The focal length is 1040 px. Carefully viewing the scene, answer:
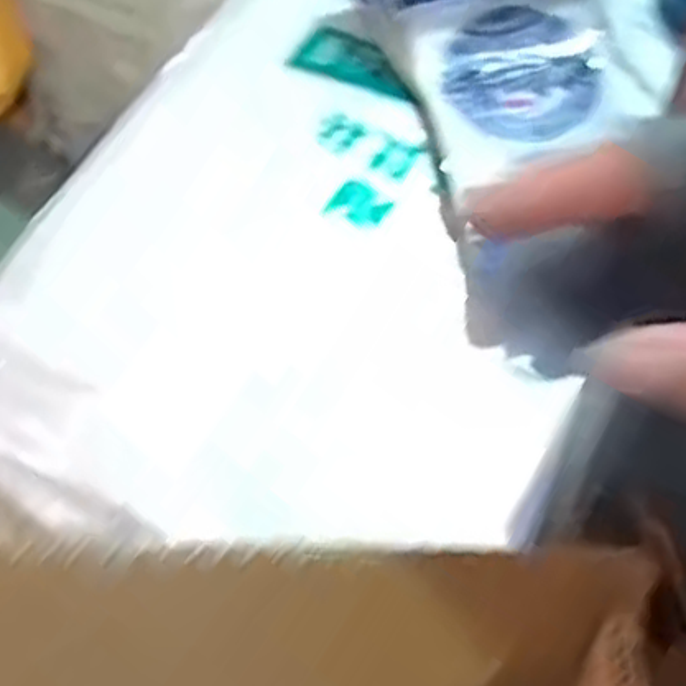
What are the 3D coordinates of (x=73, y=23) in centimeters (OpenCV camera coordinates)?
(-32.6, -38.5, 123.3)

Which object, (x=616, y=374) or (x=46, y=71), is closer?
(x=616, y=374)

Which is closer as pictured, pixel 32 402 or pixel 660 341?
pixel 660 341

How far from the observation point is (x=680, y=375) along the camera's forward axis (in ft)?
0.71

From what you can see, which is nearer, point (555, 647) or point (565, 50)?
point (555, 647)

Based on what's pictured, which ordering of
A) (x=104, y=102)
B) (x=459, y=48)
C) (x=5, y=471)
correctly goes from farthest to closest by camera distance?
(x=104, y=102)
(x=459, y=48)
(x=5, y=471)

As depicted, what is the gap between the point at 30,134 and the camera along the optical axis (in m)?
1.43

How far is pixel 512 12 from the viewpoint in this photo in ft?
2.68

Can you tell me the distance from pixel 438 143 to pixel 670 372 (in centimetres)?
61.5

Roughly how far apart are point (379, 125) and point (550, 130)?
0.14 metres

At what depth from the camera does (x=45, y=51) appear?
1.31 m

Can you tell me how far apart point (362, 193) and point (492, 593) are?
1.805 ft

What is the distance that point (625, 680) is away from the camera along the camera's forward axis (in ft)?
0.84

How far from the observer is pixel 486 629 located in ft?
0.95

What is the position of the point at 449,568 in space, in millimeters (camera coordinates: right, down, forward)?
(28, 60, 279)

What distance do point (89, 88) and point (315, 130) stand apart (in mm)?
584

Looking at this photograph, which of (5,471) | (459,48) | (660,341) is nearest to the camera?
(660,341)

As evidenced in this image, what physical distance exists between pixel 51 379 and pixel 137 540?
0.516ft

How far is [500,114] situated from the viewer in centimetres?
80.7

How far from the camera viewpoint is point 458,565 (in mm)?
279

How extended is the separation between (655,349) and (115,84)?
114.9 centimetres

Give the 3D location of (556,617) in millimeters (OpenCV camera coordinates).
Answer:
(57, 74, 285)

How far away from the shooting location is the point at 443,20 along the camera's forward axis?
2.718 feet
